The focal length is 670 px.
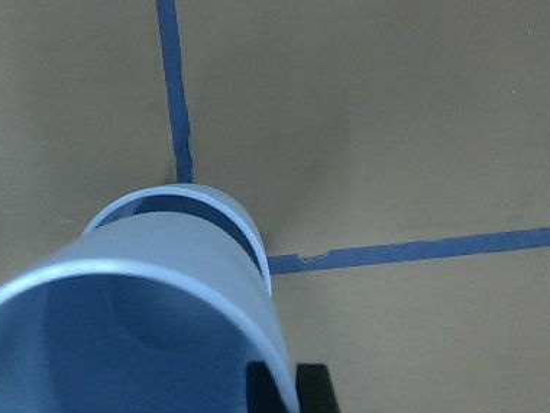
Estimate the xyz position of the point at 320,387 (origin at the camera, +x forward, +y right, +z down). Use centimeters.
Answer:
(14.8, 1.0, 3.9)

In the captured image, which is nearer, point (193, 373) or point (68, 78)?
point (193, 373)

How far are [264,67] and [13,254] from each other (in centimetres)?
17.0

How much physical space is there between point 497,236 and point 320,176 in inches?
3.78

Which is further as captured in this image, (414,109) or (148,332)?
(414,109)

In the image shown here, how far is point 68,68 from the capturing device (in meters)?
0.348

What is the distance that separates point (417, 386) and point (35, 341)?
0.222 m

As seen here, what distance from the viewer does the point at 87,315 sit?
242 millimetres

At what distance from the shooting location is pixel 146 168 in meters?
0.354

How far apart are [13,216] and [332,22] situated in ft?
0.656

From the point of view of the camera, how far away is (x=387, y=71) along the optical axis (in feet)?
1.128

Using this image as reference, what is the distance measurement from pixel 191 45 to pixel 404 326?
18.5 cm

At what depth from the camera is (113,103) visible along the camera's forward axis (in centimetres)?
35.0

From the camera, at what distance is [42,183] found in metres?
0.357

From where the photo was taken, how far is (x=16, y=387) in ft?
0.646

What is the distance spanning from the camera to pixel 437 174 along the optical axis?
350 mm

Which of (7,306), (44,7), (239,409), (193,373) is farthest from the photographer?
(44,7)

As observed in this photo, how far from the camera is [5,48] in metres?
0.348

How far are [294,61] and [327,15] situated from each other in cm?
2.9

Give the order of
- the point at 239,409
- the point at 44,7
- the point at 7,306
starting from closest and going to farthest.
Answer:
the point at 7,306
the point at 239,409
the point at 44,7

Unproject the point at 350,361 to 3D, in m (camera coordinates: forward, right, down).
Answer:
(0.365, 0.040, 0.082)

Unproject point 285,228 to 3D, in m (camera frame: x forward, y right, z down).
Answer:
(0.356, 0.006, 0.011)

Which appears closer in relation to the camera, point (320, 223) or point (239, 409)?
point (239, 409)
